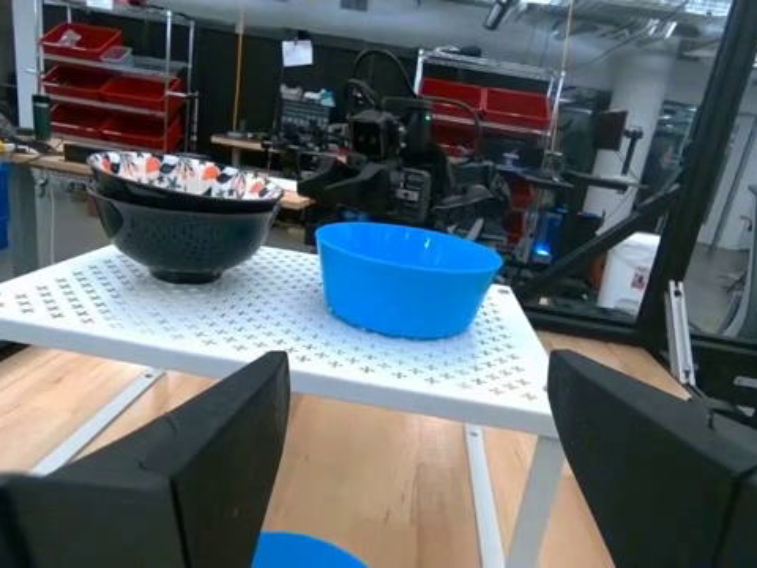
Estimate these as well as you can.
Centring the white perforated board at (x=87, y=306) horizontally in the photo means moving it to the right.
Since the white perforated board at (x=87, y=306) won't move, the bright blue mini bowl at (x=407, y=276) must go to the left in the image to meet it.
